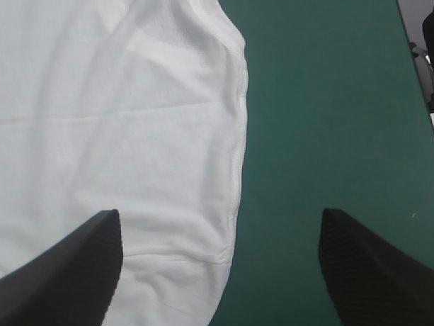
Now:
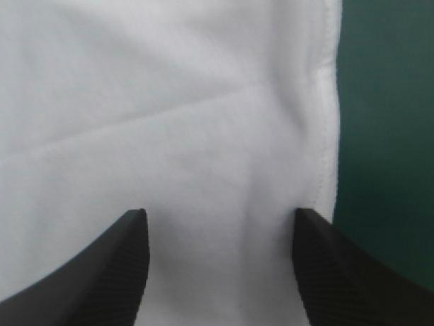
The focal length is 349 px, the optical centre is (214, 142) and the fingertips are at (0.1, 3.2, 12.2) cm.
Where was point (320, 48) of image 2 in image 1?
[240, 89]
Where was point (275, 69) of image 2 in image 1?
[225, 94]
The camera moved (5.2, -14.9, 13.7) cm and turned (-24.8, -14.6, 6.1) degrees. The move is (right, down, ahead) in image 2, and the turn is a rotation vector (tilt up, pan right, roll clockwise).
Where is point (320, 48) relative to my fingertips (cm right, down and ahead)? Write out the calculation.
Same point in image 1: (240, 89)
Lens distortion: small
With the camera's turn undone = (240, 89) rotated by (24.8, 14.6, -6.1) degrees = (332, -107)
Shift in y = -107 - 48 = -155 px
Pixels from centre = -107 - 142 = -249 px
Depth = (focal length × move down - pixels from centre × move ahead) / shift = (349 × (-14.9) - (-249) × 13.7) / (-155) = (-5200.1 - (-3411.3)) / (-155) = -1788.8 / (-155) = 11.5 cm
Right of the camera = (x - centre x) × depth / focal length = (320 - 214) × 11.5 / 349 = 3.5 cm
Down from the camera = (y - centre y) × depth / focal length = (48 - 142) × 11.5 / 349 = -3.1 cm
From the fingertips = (right, down, depth) - fingertips = (3.5, -3.1, 11.5) - (0.1, 3.2, 12.2) = (3.4, -6.3, -0.7) cm
Between the fingers? no
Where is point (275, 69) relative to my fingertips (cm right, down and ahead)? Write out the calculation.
Same point in image 1: (225, 94)
Lens distortion: small
With the camera's turn undone = (225, 94) rotated by (24.8, 14.6, -6.1) degrees = (313, -95)
Shift in y = -95 - 69 = -164 px
Pixels from centre = -95 - 142 = -237 px
Depth = (focal length × move down - pixels from centre × move ahead) / shift = (349 × (-14.9) - (-237) × 13.7) / (-164) = (-5200.1 - (-3246.9)) / (-164) = -1953.2 / (-164) = 11.9 cm
Right of the camera = (x - centre x) × depth / focal length = (275 - 214) × 11.9 / 349 = 2.1 cm
Down from the camera = (y - centre y) × depth / focal length = (69 - 142) × 11.9 / 349 = -2.5 cm
From the fingertips = (right, down, depth) - fingertips = (2.1, -2.5, 11.9) - (0.1, 3.2, 12.2) = (2.0, -5.7, -0.3) cm
Between the fingers? no
